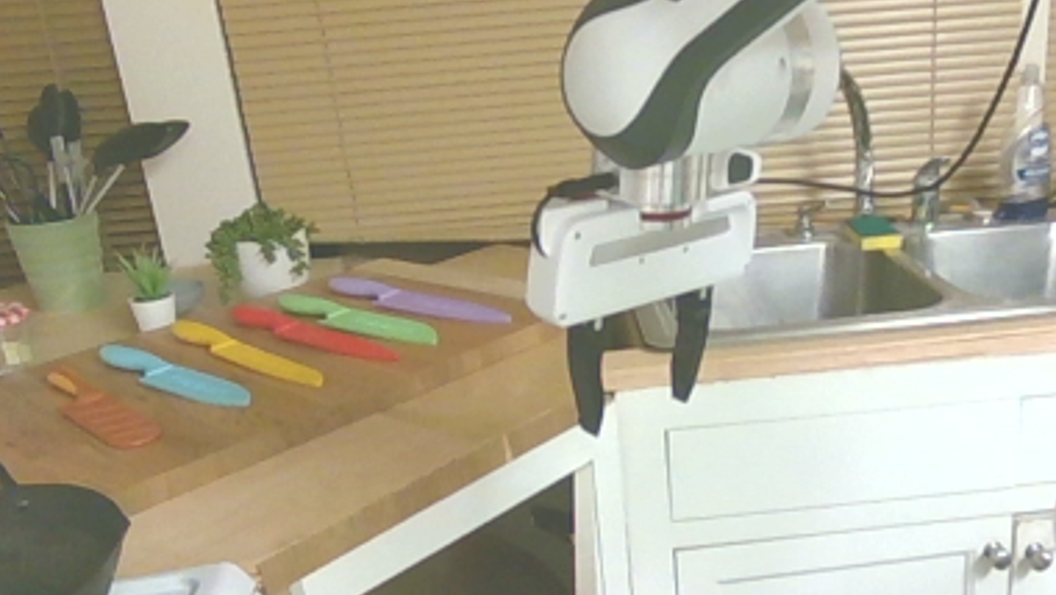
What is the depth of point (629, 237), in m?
0.78
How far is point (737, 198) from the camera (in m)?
0.82
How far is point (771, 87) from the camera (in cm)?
64.5
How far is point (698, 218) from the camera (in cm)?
81.6
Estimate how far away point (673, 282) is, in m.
0.82
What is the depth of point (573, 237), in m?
0.74
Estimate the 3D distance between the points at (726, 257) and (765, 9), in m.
0.32
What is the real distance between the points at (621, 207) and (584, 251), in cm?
4.2
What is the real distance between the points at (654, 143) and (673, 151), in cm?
1.8
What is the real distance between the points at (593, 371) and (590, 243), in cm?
10.1
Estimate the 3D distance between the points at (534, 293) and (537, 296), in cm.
0.3
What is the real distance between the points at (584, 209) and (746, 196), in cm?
14.3
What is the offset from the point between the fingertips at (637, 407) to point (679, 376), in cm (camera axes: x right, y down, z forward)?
3.4, -2.4, 1.5
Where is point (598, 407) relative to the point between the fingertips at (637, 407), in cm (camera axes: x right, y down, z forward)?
-2.9, -0.1, -4.5
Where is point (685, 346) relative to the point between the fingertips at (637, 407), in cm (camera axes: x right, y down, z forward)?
3.7, -4.8, 0.0
